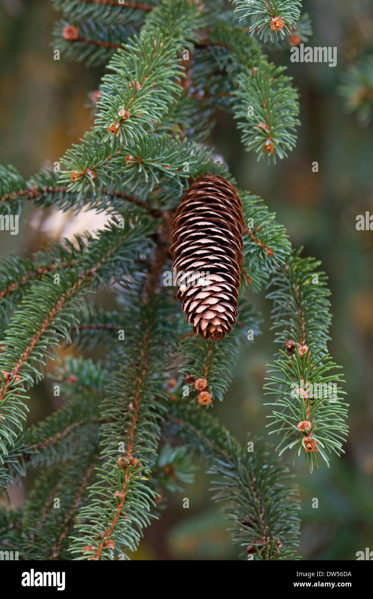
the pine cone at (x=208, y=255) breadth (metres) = 0.04
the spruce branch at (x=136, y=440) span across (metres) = 0.04
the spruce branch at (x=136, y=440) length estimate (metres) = 0.18
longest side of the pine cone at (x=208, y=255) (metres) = 0.10
